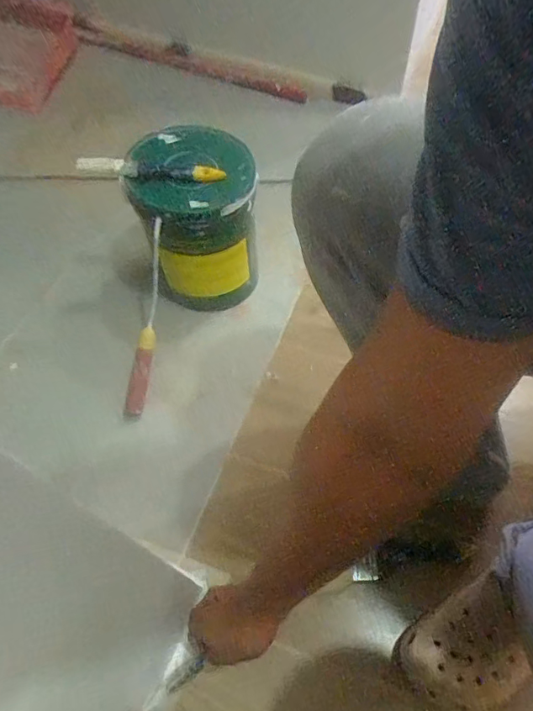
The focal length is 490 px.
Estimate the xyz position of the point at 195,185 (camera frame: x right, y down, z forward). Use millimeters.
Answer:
(-89, -220, 666)

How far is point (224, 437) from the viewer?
2.341 ft

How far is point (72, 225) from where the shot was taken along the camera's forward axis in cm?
86.5

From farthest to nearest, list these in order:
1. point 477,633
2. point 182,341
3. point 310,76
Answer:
point 310,76, point 182,341, point 477,633

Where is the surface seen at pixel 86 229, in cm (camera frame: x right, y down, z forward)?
(-30.3, -21.3, 88.7)

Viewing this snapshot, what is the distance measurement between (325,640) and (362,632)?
4.7 centimetres

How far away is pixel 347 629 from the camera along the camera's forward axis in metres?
0.573

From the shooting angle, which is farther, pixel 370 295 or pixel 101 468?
pixel 101 468

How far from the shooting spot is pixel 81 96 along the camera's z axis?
1.097 m

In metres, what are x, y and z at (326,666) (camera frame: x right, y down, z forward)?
(0.072, 0.373, 0.554)

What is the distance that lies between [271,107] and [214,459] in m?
0.871

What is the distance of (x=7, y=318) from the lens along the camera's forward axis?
2.654 feet

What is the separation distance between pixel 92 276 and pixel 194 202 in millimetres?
327

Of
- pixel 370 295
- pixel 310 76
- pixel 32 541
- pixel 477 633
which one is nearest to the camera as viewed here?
pixel 370 295

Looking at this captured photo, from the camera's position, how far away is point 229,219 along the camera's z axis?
0.680 meters

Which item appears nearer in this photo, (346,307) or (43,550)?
(346,307)

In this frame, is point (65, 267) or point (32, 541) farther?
point (65, 267)

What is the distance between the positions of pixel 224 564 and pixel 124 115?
0.975 metres

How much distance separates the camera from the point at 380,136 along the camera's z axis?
342 mm

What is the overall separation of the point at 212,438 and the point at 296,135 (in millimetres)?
877

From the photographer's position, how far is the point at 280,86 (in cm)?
112.0

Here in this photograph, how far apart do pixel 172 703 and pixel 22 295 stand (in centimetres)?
62.8

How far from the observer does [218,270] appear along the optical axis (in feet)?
2.464
